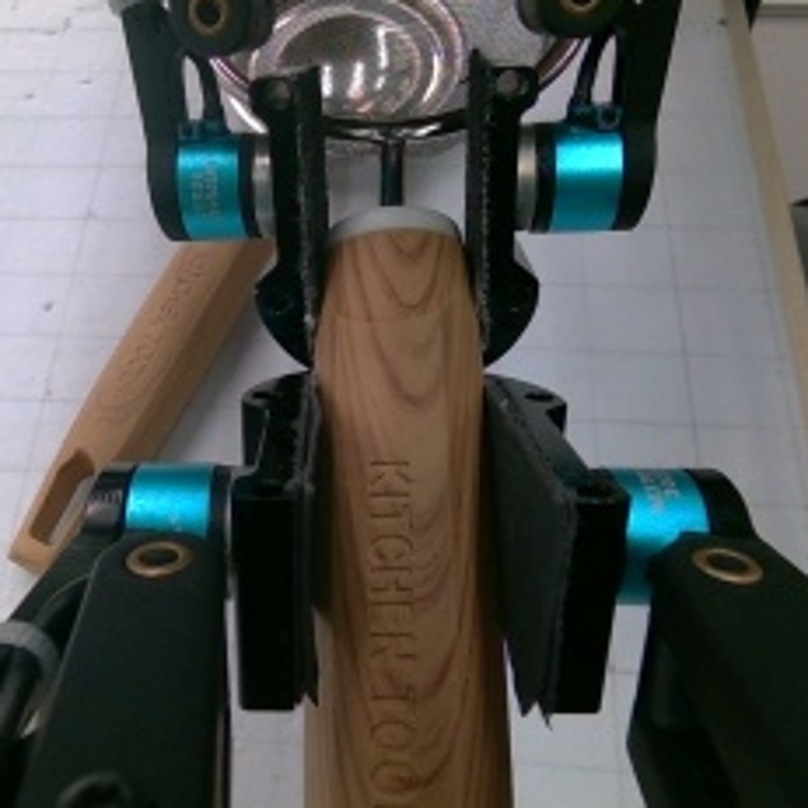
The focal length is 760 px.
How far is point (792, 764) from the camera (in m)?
0.05
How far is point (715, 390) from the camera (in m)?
0.19
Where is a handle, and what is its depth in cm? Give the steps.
Position in the image: (201, 292)
Edges: (99, 377), (174, 422)
Size in the image = sqrt((174 - 99)^2 + (422 - 377)^2) = 87 px
Actual size: about 2.1 cm
Depth = focal length * actual size / size in the image = 760 * 2.1 / 87 = 18.3 cm
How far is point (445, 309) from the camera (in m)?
0.09
